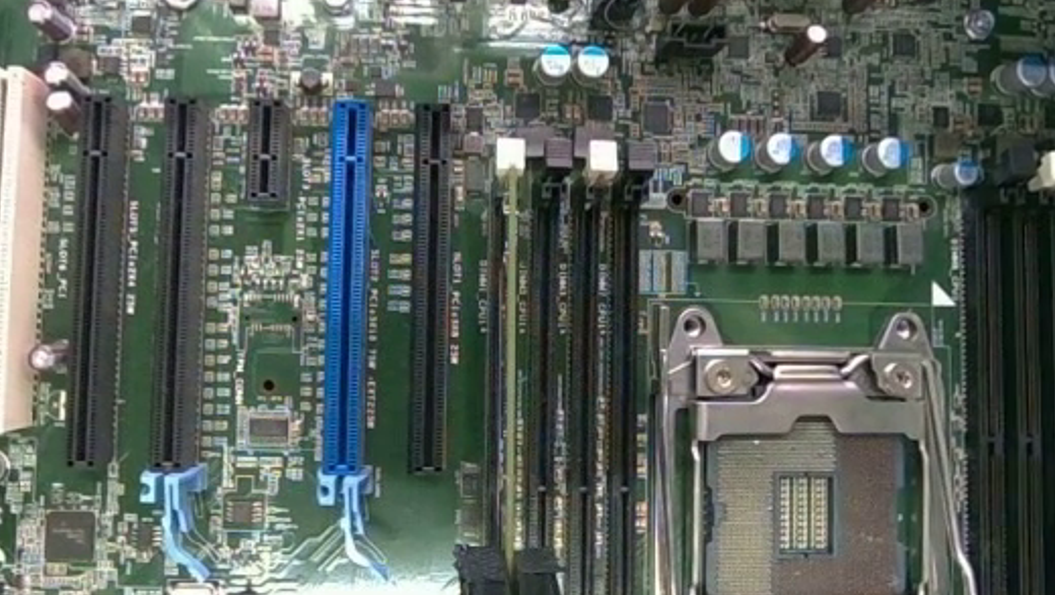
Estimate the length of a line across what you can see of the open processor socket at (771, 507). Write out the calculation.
Physical size ~ 8.0 cm
Opposite edges: (654, 504), (958, 513)
Apparent size = sqrt((958 - 654)**2 + (513 - 504)**2) = 304 px
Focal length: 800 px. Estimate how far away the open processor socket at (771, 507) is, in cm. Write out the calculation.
Distance from the camera = focal length * physical size / apparent size = 800 * 8.0 / 304 = 21.1 cm
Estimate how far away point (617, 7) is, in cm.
20.1
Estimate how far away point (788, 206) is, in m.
0.209
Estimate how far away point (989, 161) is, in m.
0.211
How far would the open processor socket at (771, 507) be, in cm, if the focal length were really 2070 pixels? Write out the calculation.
Distance from the camera = focal length * physical size / apparent size = 2070 * 8.0 / 304 = 54.5 cm
